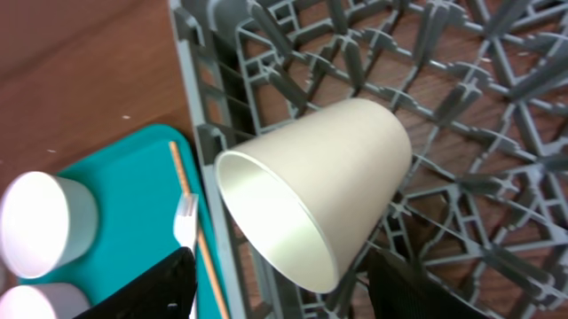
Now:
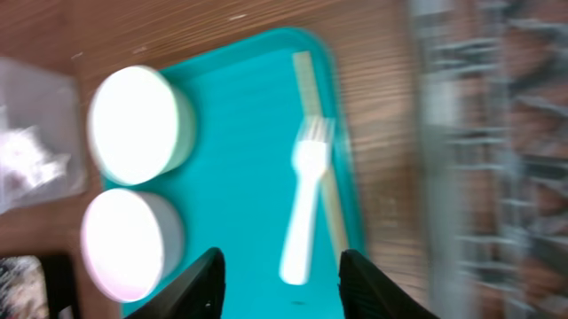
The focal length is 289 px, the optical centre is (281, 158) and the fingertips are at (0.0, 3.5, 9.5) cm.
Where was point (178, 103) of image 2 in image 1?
[70, 200]
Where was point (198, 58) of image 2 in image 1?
[96, 155]
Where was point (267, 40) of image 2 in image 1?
[145, 135]
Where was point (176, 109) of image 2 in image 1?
[67, 206]
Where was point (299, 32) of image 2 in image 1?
[165, 127]
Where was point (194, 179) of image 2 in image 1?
[100, 262]
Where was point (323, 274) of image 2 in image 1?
out of view
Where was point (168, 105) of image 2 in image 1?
[61, 203]
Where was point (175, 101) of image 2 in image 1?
[66, 199]
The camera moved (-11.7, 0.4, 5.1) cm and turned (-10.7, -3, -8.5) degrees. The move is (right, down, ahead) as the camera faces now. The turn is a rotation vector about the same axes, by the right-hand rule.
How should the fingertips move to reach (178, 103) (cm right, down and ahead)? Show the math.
Same point in image 1: (70, 200)
Lens distortion: small
Without the rotation = (70, 200) rotated by (10.7, 3, 8.5) degrees = (92, 116)
Disparity in x = 92 - 178 = -86 px
Pixels from centre = 92 - 281 = -189 px
Depth = (focal length · move right - pixels from centre · move ahead) / disparity = (289 · (-11.7) - (-189) · 5.1) / (-86) = (-3381.3 - (-963.9)) / (-86) = -2417.4 / (-86) = 28.1 cm
Right of the camera = (x - centre x) · depth / focal length = (178 - 281) · 28.1 / 289 = -10.0 cm
Down from the camera = (y - centre y) · depth / focal length = (103 - 158) · 28.1 / 289 = -5.3 cm
Offset = (right, down, depth) - fingertips = (-10.0, -5.3, 28.1) - (0.0, 3.5, 9.5) = (-10.0, -8.8, 18.6) cm
Between the fingers? no
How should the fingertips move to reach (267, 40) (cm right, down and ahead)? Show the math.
Same point in image 1: (145, 135)
Lens distortion: small
Without the rotation = (145, 135) rotated by (10.7, 3, 8.5) degrees = (167, 61)
Disparity in x = 167 - 267 = -100 px
Pixels from centre = 167 - 281 = -114 px
Depth = (focal length · move right - pixels from centre · move ahead) / disparity = (289 · (-11.7) - (-114) · 5.1) / (-100) = (-3381.3 - (-581.4)) / (-100) = -2799.9 / (-100) = 28.0 cm
Right of the camera = (x - centre x) · depth / focal length = (267 - 281) · 28.0 / 289 = -1.4 cm
Down from the camera = (y - centre y) · depth / focal length = (40 - 158) · 28.0 / 289 = -11.4 cm
Offset = (right, down, depth) - fingertips = (-1.4, -11.4, 28.0) - (0.0, 3.5, 9.5) = (-1.4, -14.9, 18.5) cm
Between the fingers? no
